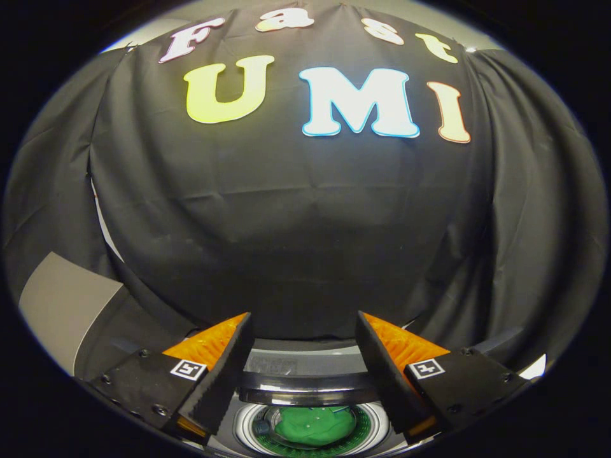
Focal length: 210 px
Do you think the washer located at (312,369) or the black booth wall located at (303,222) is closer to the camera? the washer
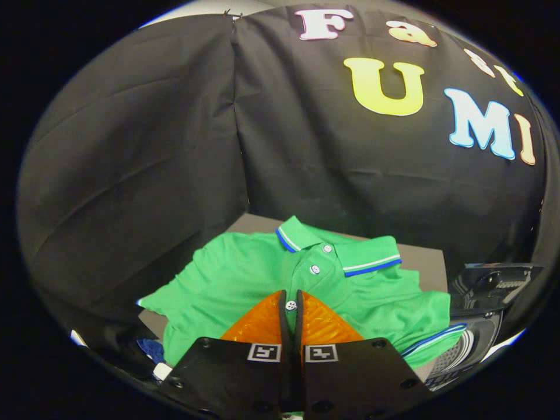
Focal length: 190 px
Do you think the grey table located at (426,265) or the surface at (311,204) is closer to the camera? the grey table located at (426,265)
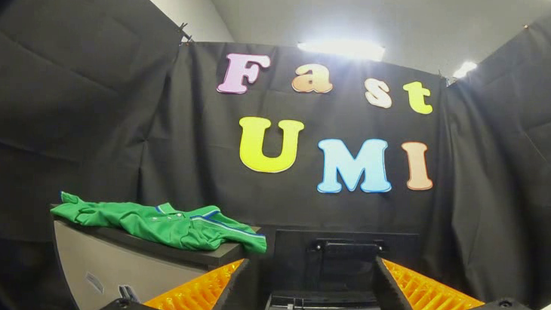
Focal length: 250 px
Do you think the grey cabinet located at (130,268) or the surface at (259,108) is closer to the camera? the grey cabinet located at (130,268)
